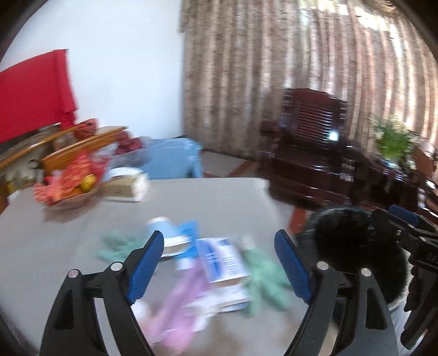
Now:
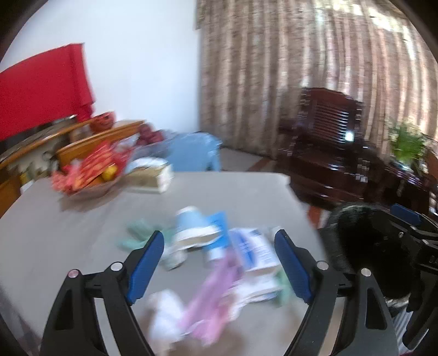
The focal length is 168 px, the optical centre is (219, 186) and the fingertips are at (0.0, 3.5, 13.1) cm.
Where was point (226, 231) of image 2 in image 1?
[195, 241]
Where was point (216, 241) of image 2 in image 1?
[186, 251]
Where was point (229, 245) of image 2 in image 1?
[197, 255]
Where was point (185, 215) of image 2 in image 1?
[157, 225]
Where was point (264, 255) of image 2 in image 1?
[231, 266]
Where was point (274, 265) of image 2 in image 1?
[241, 276]
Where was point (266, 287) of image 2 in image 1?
[234, 298]
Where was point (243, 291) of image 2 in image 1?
[210, 301]
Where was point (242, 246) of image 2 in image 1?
[209, 256]
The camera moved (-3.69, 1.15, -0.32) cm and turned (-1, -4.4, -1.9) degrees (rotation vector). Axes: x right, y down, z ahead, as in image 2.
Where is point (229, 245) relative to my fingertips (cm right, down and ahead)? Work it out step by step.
Match in image 1: (197, 255)
Lens distortion: small
With the camera's turn undone = (197, 255) rotated by (1, 4.4, 1.9) degrees = (208, 251)
Shift in x = 208 - 229 = -21 px
Pixels from centre = 208 - 219 = -11 px
Depth = (focal length * move right - pixels from centre * move ahead) / shift = (168 * (-3.69) - (-11) * (-0.32)) / (-21) = (-619.92 - 3.52) / (-21) = -623.44 / (-21) = 29.7 cm
Right of the camera ≈ 1.8 cm
Down from the camera ≈ 10.8 cm
From the fingertips = (right, down, depth) - fingertips = (1.8, 10.8, 29.7) - (0.0, 3.5, 13.1) = (1.8, 7.3, 16.6) cm
Would the fingertips close on that exact spot? no
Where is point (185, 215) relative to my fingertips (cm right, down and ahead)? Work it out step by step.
Match in image 1: (157, 225)
Lens distortion: too large to triangulate
Depth ≈ 30.8 cm
Right of the camera ≈ -6.4 cm
Down from the camera ≈ 5.4 cm
From the fingertips = (right, down, depth) - fingertips = (-6.4, 5.4, 30.8) - (0.0, 3.5, 13.1) = (-6.4, 1.9, 17.7) cm
Would the fingertips close on that exact spot? no
